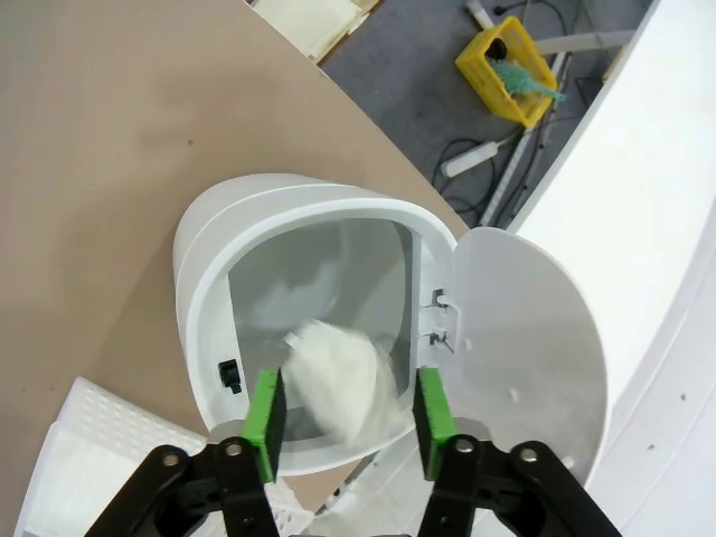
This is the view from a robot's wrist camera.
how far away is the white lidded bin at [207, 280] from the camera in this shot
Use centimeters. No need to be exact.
14 centimeters
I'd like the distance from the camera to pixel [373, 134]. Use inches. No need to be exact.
12 inches
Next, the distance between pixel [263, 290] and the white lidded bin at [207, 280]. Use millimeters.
147 millimeters
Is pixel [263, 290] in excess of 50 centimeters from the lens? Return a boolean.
false
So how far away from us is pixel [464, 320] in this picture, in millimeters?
179 millimeters
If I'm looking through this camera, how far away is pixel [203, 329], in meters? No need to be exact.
0.15 meters
